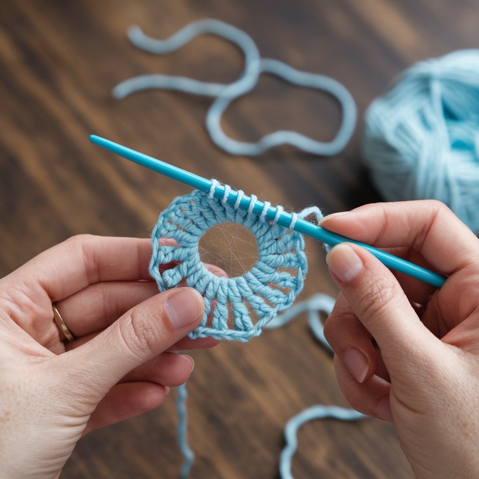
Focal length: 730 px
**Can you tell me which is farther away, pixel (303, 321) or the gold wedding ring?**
pixel (303, 321)

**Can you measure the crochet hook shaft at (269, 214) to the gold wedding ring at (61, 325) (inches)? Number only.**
4.2

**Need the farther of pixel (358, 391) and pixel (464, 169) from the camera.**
pixel (464, 169)

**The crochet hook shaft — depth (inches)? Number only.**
11.0

